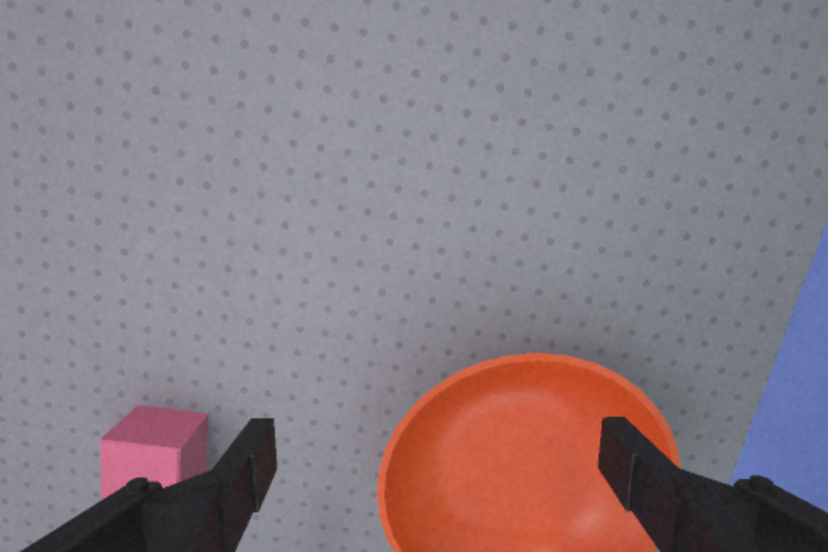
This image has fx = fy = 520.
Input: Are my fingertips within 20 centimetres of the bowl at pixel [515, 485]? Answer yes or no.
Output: yes
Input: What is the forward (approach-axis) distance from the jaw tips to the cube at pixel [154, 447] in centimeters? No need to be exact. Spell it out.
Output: four centimetres
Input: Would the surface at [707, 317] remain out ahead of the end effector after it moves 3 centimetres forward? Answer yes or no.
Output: yes
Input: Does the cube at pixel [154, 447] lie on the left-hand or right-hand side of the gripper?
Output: left
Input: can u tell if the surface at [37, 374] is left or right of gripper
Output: left
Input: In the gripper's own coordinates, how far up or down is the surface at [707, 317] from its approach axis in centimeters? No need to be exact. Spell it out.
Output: up two centimetres
